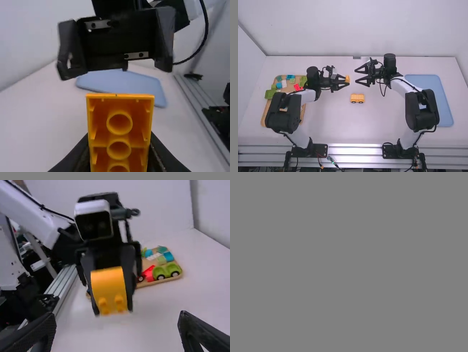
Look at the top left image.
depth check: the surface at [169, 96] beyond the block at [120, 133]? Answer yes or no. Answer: yes
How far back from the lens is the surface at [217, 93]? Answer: Estimated at 83.1 cm.
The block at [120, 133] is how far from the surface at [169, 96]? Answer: Roughly 62.5 cm in a straight line.
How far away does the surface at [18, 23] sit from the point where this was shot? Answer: 46.2 cm or so.
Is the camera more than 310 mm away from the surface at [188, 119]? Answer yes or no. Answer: yes
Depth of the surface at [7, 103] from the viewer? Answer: I'd estimate 39.9 cm.
